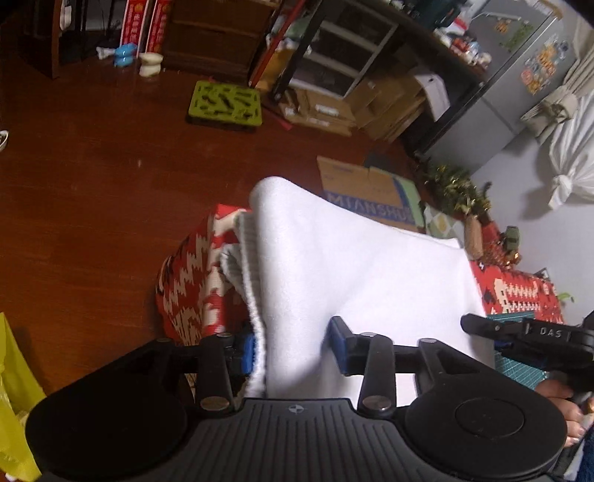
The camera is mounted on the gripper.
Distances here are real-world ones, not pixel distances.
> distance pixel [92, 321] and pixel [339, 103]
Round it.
~157 cm
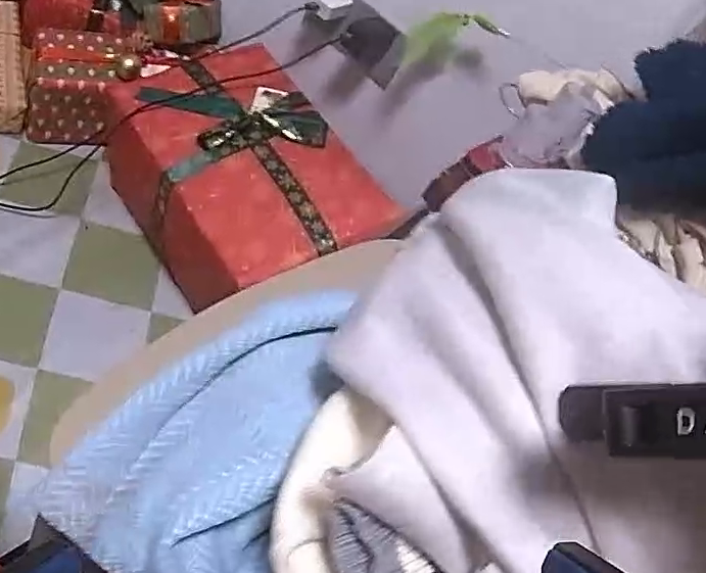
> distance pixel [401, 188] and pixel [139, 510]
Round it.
~76 cm
